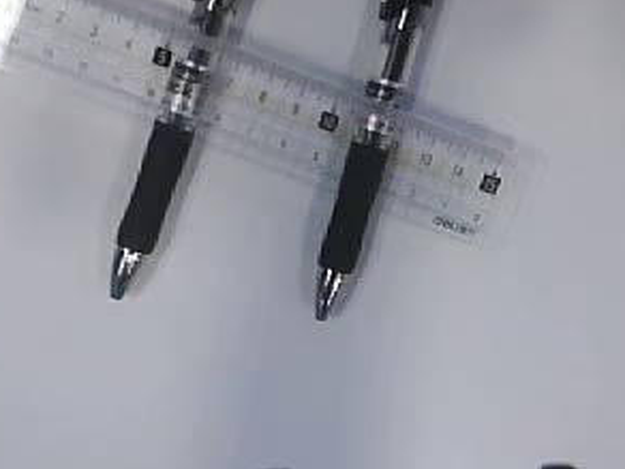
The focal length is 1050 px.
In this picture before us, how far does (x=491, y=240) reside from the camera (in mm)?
314

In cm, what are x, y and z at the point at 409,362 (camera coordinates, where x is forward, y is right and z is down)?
(31.9, 3.0, 3.9)

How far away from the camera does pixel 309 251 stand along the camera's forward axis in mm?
319

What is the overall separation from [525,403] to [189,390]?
103 mm

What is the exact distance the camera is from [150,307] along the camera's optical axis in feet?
1.065

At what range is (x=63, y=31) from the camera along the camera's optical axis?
316 millimetres

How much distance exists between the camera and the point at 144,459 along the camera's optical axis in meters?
0.329

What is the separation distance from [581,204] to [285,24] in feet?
0.337

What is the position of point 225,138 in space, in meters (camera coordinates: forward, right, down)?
(0.315, -0.025, -0.028)

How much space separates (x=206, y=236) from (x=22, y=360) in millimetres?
68

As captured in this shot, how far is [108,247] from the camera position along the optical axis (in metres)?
0.324

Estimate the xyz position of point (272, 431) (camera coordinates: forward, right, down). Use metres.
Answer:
(0.325, -0.012, 0.061)

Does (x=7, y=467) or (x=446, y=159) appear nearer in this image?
(x=446, y=159)

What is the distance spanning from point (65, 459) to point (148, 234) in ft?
0.252

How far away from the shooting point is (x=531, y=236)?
31.3cm

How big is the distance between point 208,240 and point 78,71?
61 millimetres

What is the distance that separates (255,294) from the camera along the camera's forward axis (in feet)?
1.055

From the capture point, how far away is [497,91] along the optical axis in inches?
12.22

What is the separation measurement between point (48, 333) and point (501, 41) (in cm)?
16.2
